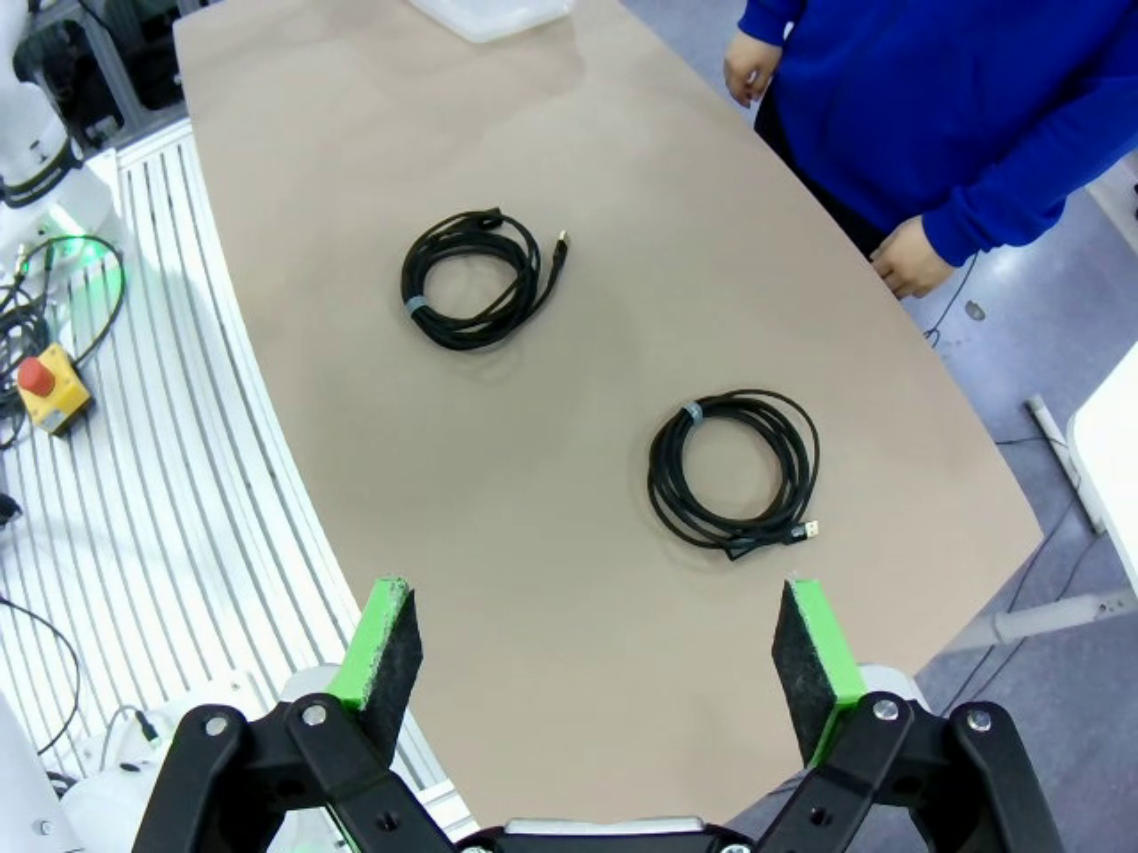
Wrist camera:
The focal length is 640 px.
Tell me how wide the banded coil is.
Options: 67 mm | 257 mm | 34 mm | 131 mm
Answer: 131 mm
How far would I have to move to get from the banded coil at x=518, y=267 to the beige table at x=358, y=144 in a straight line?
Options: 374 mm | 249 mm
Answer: 249 mm
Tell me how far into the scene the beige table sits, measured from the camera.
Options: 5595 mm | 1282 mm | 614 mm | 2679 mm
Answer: 614 mm
